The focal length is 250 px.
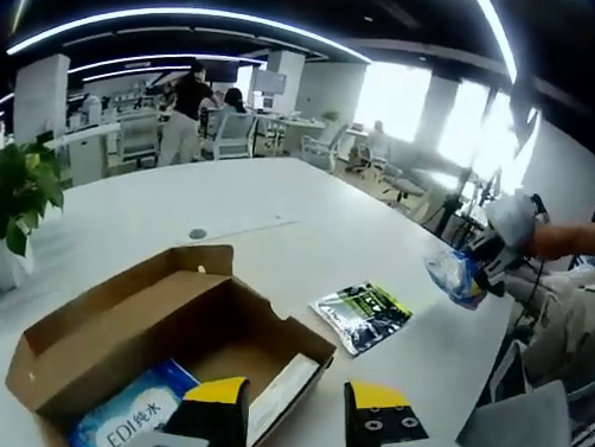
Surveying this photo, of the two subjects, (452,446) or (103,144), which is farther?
(103,144)

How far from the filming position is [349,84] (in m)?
4.620

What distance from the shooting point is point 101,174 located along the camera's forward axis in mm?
2237

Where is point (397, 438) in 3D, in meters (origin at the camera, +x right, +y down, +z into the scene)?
(0.032, 0.064, 0.051)

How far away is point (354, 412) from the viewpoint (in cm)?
7.0

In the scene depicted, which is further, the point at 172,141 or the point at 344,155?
the point at 344,155

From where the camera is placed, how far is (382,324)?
0.371 metres

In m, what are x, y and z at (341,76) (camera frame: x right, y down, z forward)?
(0.932, -3.237, 4.687)

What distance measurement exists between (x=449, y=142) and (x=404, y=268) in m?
3.864

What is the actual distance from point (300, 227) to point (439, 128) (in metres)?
4.008

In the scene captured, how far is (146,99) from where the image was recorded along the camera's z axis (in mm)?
4798

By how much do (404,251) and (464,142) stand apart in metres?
3.754

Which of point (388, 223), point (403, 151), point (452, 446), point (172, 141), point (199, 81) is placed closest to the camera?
point (452, 446)

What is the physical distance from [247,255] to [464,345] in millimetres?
461

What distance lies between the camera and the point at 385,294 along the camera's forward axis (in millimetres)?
439

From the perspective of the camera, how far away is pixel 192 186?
75.3 cm

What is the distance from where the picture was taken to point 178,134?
243.3 cm

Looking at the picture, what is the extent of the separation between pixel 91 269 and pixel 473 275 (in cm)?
67.6

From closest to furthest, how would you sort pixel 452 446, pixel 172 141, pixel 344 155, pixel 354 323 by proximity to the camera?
1. pixel 452 446
2. pixel 354 323
3. pixel 172 141
4. pixel 344 155

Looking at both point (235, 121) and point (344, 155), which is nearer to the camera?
point (235, 121)

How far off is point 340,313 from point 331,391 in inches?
5.48

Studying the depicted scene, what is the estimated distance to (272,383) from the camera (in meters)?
0.199

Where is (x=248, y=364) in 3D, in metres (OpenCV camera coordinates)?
(-0.062, 0.172, 0.269)
